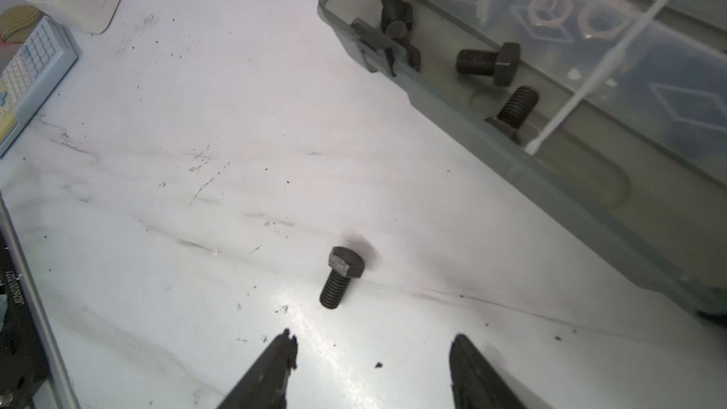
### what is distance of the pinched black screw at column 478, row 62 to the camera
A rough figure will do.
17 cm

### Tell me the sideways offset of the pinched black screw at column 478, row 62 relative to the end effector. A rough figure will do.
Right 7 cm

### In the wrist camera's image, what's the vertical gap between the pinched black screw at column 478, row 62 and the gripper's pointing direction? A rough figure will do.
Up 8 cm

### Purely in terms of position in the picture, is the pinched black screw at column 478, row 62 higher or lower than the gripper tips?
Higher

